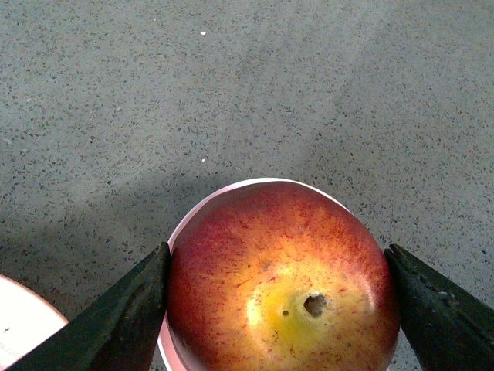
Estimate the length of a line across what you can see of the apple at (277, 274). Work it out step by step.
True size ≈ 6.4 cm
Endpoints: (170, 274), (390, 274)
Size in the image = 390 - 170 = 220 px
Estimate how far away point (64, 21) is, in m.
0.24
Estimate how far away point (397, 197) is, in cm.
23.3
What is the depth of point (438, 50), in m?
0.33
